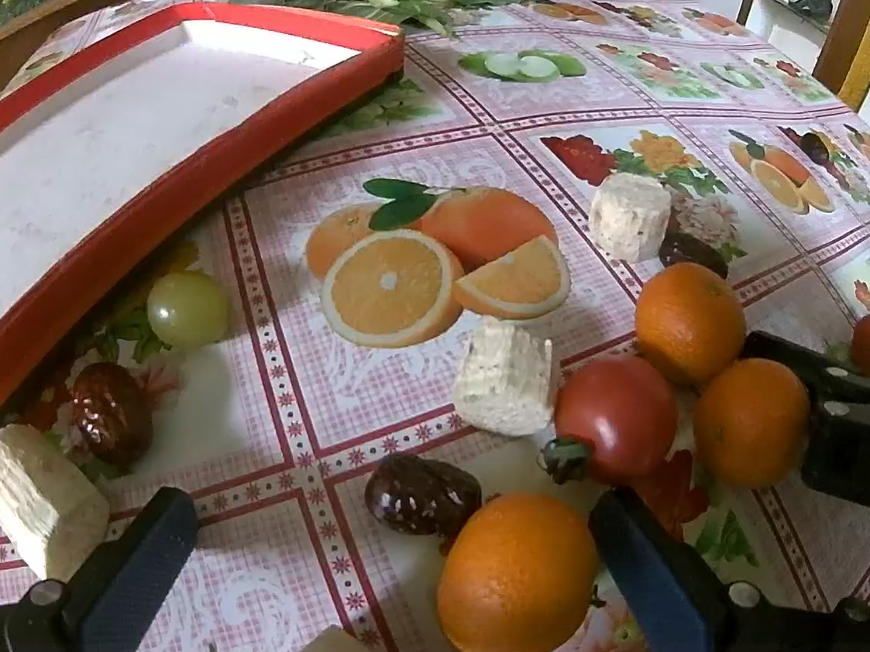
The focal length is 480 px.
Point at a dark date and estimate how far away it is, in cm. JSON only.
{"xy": [420, 493], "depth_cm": 9.9}
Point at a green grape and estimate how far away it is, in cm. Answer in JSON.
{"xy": [189, 309], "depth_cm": 12.4}
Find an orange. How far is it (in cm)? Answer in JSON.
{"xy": [518, 579], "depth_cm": 7.5}
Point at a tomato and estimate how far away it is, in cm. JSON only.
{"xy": [615, 420], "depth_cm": 9.8}
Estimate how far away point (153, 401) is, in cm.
12.6
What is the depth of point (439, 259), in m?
0.155
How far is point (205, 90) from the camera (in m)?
0.217
